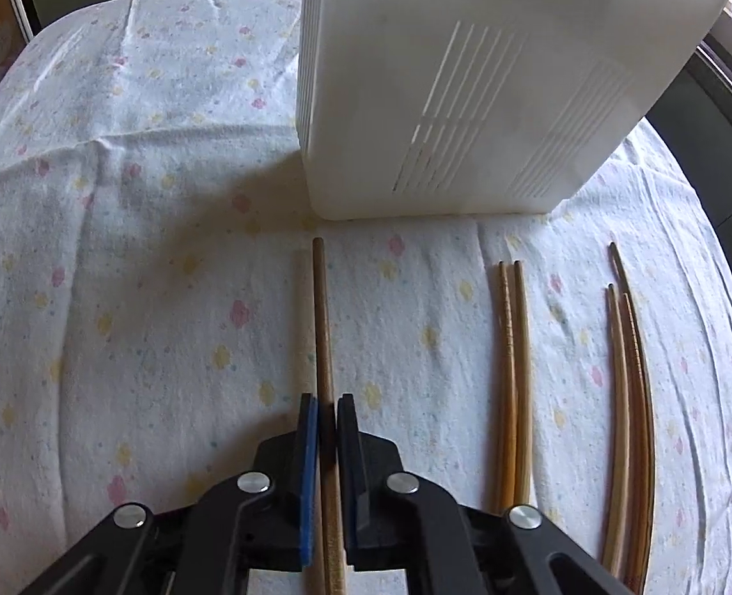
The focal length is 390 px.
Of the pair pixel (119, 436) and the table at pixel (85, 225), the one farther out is the table at pixel (85, 225).
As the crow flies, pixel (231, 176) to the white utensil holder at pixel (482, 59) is 11.6 cm.
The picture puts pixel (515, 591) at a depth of 5.1 cm.
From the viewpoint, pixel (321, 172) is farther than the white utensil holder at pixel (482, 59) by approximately 4.0 cm.
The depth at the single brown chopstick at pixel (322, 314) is 14.3 cm.
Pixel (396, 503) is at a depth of 7.2 cm.
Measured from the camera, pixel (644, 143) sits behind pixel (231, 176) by 11.0 cm.
